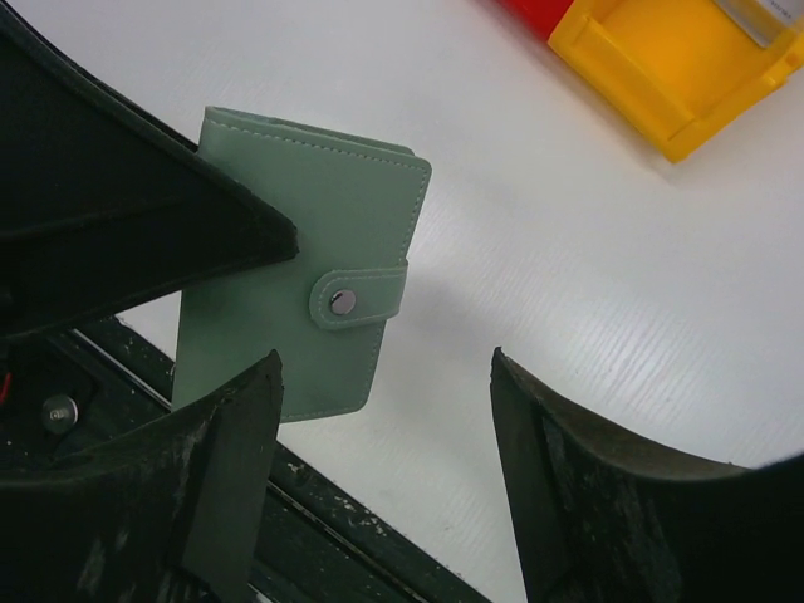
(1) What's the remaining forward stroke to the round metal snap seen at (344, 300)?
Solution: 3 centimetres
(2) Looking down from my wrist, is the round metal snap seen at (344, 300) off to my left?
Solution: yes
